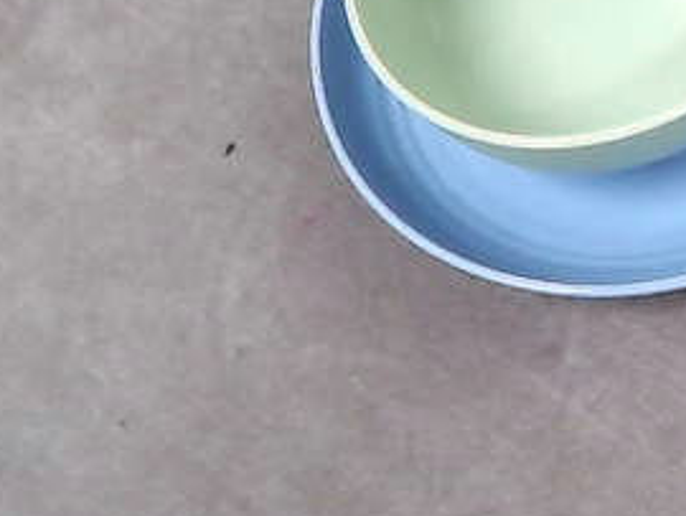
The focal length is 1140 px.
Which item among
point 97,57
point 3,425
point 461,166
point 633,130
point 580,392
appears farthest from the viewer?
point 97,57

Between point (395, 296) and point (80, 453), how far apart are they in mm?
113

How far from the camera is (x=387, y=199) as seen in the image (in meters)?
0.34

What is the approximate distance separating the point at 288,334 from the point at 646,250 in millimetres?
115

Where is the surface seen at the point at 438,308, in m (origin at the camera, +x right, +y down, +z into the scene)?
(0.029, 0.015, 0.348)

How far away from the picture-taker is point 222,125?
0.41 meters

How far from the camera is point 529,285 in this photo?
31.6 cm

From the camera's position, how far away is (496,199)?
0.35 metres

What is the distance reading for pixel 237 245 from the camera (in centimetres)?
38.4

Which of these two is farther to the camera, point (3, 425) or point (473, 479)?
point (3, 425)

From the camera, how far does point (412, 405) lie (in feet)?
1.11

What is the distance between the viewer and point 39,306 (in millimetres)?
404

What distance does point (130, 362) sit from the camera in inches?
15.01

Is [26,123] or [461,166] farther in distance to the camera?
[26,123]

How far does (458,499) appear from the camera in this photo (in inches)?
12.59

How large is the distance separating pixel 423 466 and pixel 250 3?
186mm

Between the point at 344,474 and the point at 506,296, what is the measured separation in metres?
0.07

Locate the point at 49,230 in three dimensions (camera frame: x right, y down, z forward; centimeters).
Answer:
(-10.0, -0.9, 41.6)

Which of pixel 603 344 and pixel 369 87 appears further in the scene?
pixel 369 87

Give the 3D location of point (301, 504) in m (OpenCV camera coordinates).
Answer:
(-0.013, 0.073, 0.338)

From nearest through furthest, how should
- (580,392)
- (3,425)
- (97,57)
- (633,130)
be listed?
(633,130) → (580,392) → (3,425) → (97,57)

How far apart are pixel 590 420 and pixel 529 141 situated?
0.08 meters

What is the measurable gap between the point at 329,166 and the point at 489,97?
62 millimetres
